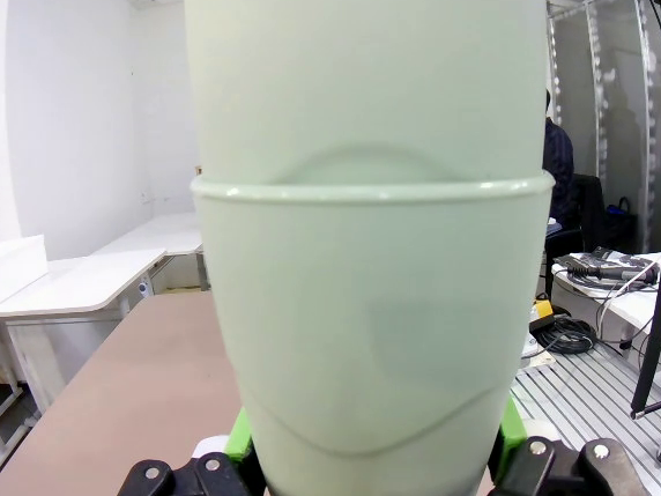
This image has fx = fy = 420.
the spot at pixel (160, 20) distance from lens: 292.1 cm
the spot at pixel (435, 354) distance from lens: 6.9 cm
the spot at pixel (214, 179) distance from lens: 7.1 cm
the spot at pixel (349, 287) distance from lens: 6.5 cm
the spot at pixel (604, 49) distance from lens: 267.9 cm
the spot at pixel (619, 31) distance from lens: 243.7 cm
